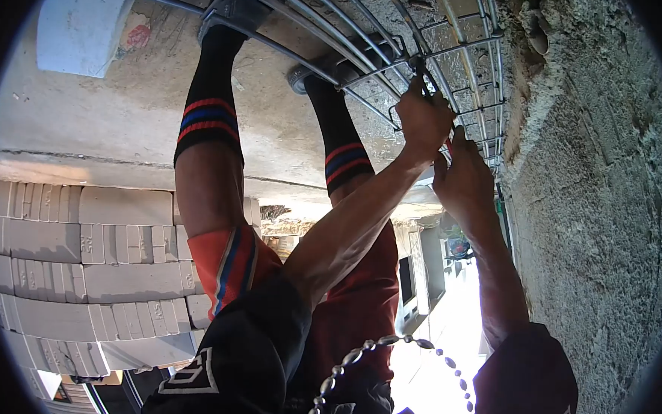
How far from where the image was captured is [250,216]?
150.8 cm

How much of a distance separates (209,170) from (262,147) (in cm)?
69.2

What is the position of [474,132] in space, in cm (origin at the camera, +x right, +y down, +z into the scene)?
(67.3, -35.0, 89.6)

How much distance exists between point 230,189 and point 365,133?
0.728m

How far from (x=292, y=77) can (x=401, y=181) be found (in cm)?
38.1

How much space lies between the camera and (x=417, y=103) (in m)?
0.260

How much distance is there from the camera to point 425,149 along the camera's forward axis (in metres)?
0.256

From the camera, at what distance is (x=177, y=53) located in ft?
1.031

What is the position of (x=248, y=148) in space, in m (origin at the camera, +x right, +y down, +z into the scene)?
(-0.320, -0.228, 0.842)

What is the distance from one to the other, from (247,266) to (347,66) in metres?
0.410

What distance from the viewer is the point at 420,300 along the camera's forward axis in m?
6.189

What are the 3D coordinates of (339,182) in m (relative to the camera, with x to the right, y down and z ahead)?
(0.017, -0.045, 0.428)

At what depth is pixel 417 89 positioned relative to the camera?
0.914 feet

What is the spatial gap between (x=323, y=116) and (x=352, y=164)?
137mm

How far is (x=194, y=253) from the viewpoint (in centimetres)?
21.2

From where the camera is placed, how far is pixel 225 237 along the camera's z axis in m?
0.203

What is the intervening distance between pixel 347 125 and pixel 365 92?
225 millimetres

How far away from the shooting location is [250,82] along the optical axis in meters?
0.478
